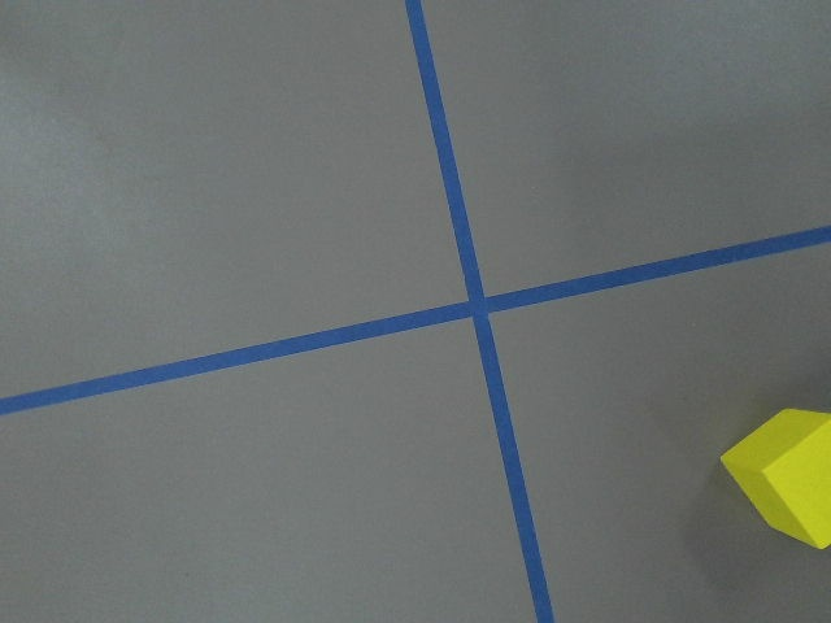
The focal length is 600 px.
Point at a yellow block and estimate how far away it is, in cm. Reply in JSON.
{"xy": [781, 464], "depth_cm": 31.4}
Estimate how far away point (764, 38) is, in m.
0.383
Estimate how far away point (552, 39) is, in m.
0.389
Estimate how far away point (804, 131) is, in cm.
37.8
